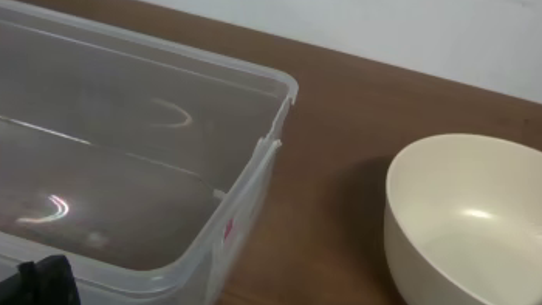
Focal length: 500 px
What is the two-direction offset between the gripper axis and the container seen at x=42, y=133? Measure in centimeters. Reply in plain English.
Move the gripper 21.9 centimetres to the left and 11.7 centimetres down.
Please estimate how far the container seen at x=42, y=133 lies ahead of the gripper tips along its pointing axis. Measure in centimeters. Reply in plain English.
The container seen at x=42, y=133: 27.3 centimetres.
